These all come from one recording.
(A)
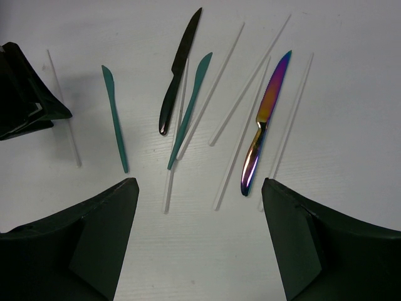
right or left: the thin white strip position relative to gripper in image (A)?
left
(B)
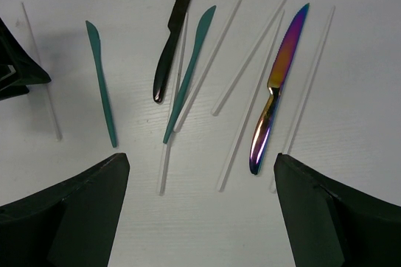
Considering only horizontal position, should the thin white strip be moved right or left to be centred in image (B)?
right
